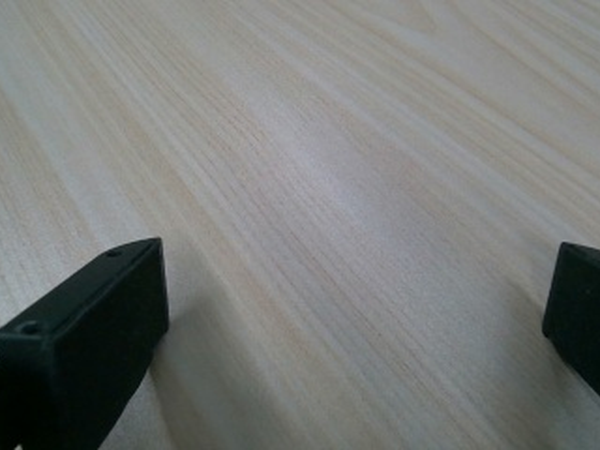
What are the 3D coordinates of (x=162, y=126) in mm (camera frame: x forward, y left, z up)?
(129, 43, 31)

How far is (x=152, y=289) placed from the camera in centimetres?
7.8

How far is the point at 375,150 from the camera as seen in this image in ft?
0.400

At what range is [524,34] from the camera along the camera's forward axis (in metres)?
0.144

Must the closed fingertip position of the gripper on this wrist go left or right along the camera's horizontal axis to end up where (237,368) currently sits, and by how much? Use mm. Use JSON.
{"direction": "left", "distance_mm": 27}

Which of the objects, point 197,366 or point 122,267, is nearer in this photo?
point 122,267

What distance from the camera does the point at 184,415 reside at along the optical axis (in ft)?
0.298

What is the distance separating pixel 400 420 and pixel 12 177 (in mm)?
126

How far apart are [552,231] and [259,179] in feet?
0.270

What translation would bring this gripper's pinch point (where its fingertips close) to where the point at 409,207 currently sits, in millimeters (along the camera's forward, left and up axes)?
(1, -18, 11)

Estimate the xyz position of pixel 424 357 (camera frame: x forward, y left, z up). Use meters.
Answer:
(0.094, -0.029, -0.031)

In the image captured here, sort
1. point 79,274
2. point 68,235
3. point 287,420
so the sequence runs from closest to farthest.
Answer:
point 79,274, point 287,420, point 68,235

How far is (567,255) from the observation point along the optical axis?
7.6cm

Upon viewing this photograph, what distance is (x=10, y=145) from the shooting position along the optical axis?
12.8 cm

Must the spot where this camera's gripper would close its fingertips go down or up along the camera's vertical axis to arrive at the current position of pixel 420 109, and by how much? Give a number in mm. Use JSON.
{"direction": "up", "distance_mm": 43}

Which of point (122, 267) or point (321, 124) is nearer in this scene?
point (122, 267)

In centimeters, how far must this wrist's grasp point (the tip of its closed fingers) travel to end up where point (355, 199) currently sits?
1.4

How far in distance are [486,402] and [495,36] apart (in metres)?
0.124

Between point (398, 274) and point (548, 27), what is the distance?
0.116 m

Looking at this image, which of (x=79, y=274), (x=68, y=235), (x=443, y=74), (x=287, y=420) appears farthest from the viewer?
(x=443, y=74)

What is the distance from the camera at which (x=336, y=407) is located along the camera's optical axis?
3.54 inches

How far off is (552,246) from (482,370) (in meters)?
0.040

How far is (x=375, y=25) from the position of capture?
0.148 m

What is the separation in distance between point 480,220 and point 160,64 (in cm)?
11.6

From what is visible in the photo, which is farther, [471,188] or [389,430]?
[471,188]

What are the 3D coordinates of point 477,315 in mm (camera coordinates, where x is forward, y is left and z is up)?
(98, -43, -22)

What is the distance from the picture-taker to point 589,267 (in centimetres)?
7.1
